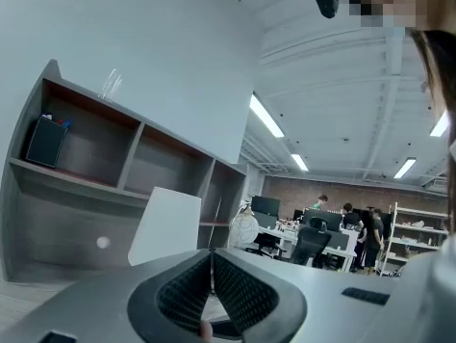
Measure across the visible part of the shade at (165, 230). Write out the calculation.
Physical span ≈ 12.2 cm
Endpoints: (139, 224), (197, 239)
Apparent span = √((197 − 139)² + (239 − 224)²) = 60 px
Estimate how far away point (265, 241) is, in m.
2.67
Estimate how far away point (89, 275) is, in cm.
34.5
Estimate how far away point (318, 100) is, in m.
1.78
